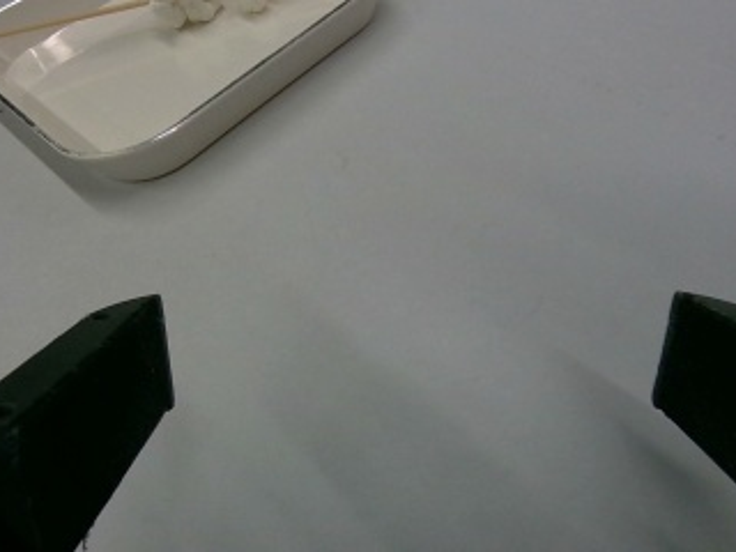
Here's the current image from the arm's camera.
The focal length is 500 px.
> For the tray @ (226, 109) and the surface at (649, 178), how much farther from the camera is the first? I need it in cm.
2.6 cm
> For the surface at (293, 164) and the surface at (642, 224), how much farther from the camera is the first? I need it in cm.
3.2 cm
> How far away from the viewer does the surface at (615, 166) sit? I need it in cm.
14.7 cm
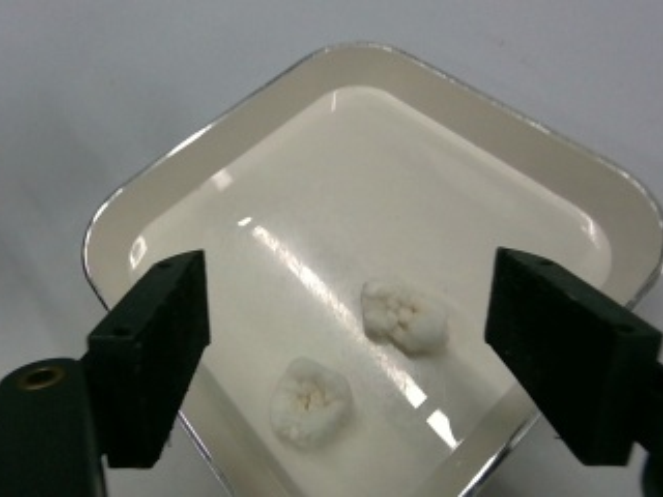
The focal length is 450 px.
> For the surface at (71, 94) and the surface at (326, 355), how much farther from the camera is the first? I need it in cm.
8.8 cm
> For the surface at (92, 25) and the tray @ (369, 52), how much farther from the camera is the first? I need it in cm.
7.0 cm
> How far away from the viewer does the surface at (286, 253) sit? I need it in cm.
16.3 cm
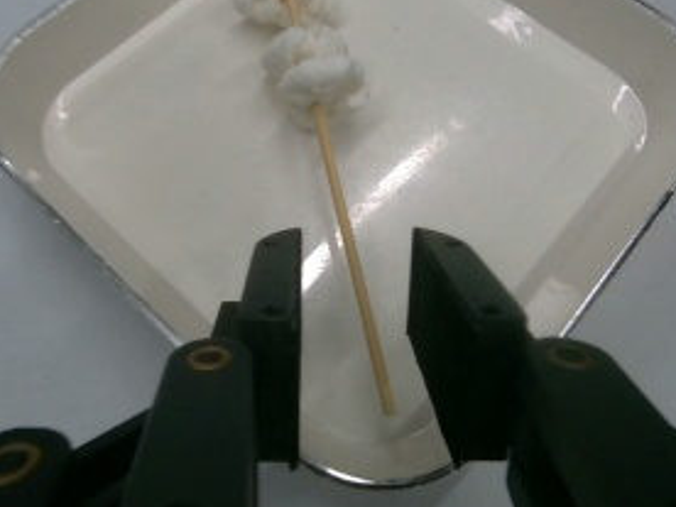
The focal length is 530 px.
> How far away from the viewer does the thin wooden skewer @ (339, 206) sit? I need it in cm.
13.6 cm
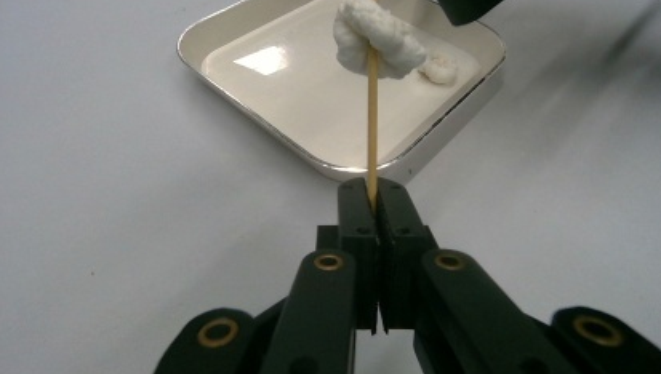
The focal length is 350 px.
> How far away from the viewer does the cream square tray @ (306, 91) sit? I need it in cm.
19.6 cm
